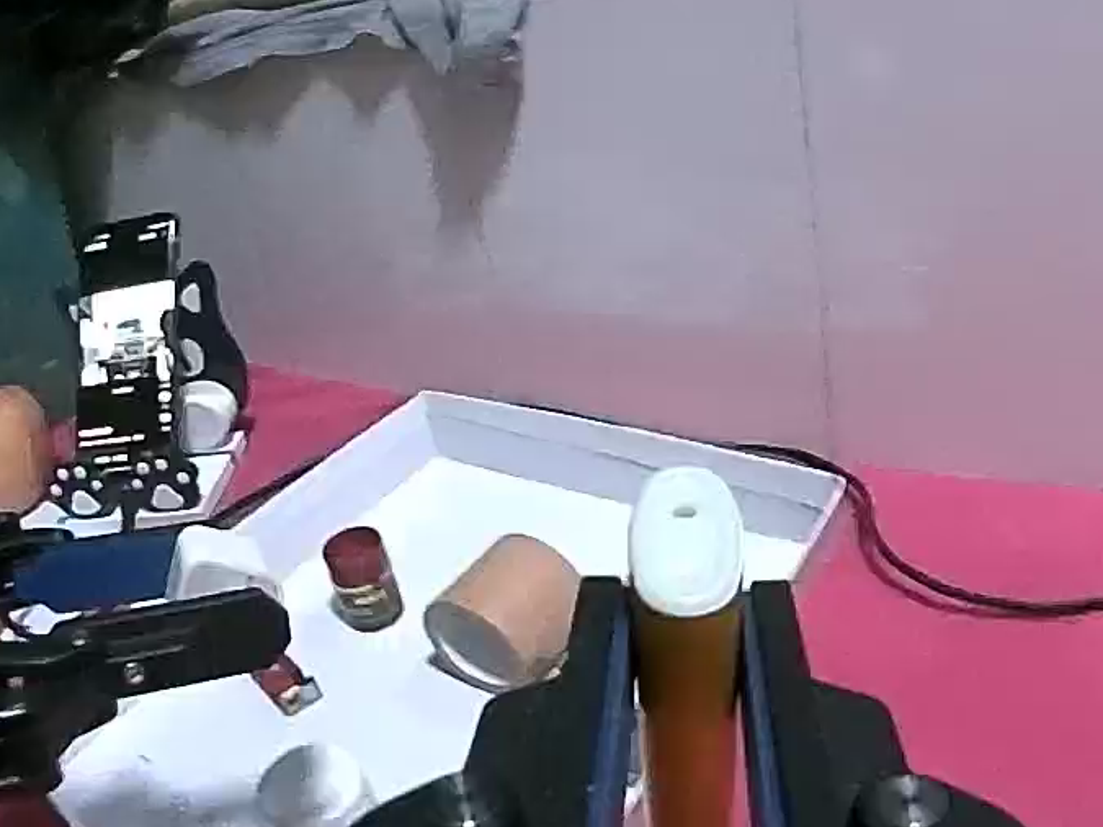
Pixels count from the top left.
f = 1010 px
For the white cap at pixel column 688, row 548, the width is 13 millimetres.
